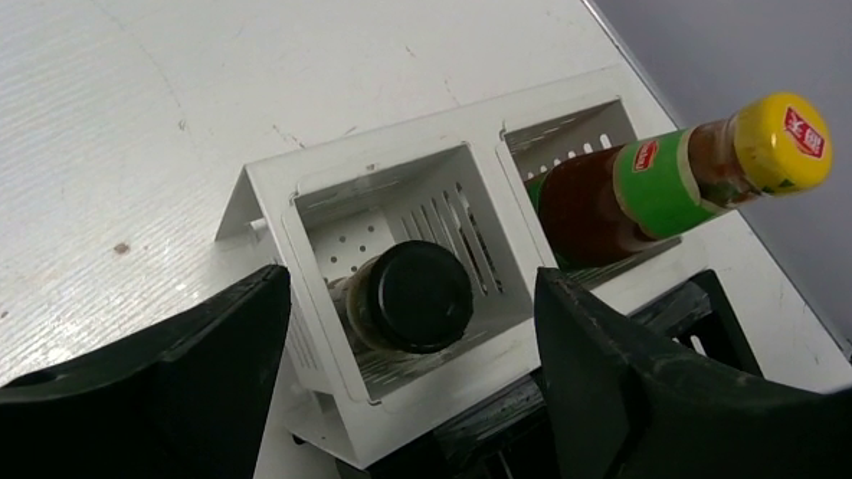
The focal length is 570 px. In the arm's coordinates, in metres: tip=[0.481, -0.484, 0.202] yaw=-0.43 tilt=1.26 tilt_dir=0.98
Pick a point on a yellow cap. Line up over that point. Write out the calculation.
Yellow cap: at (783, 148)
Going straight down, the gripper lands at: (344, 311)
Error right in the picture: about 0.107 m
Error up in the picture: about 0.042 m
Picture right, in the arm's axes = (cos(yaw), sin(yaw)) = (cos(-0.43), sin(-0.43)) = (0.909, -0.417)
Picture up, in the arm's axes = (-sin(yaw), cos(yaw)) = (0.417, 0.909)
Move = error right * picture right + error up * picture up = 0.107 * (0.909, -0.417) + 0.042 * (0.417, 0.909) = (0.115, -0.006) m
Goal = tip + move = (0.481, -0.484) + (0.115, -0.006) = (0.596, -0.490) m
Length of the move = sqrt(0.115^2 + (-0.006)^2) = 0.115 m
Lined up already (within 0.02 m)? 0.115 >= 0.02, so no
